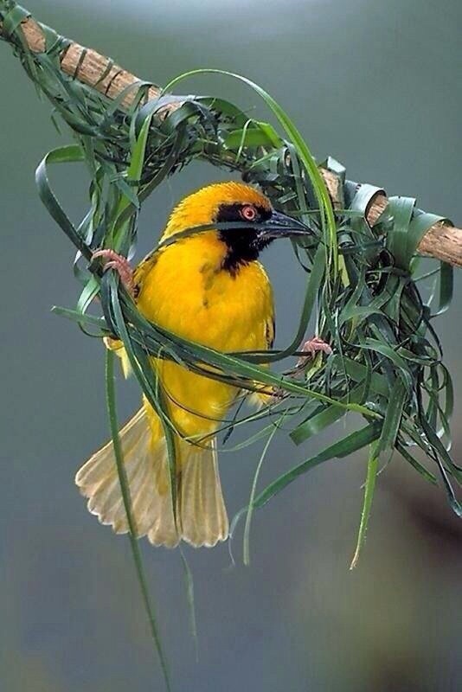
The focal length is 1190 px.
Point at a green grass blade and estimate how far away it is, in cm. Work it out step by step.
Location: (366, 502)
Edges: (353, 568), (375, 444)
Apparent span = √((375 − 353)² + (568 − 444)²) = 126 px
Actual span ≈ 3.8 cm
Distance from the camera = focal length × actual span / apparent span = 1190 × 3.8 / 126 = 35.9 cm
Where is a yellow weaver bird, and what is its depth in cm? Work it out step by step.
Location: (197, 405)
Edges: (148, 537), (234, 182)
Apparent span = √((234 − 148)² + (537 − 182)²) = 365 px
Actual span ≈ 14.5 cm
Distance from the camera = focal length × actual span / apparent span = 1190 × 14.5 / 365 = 47.3 cm
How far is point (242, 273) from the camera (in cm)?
47.0
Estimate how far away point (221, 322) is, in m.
0.463
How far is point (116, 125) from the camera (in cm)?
38.5
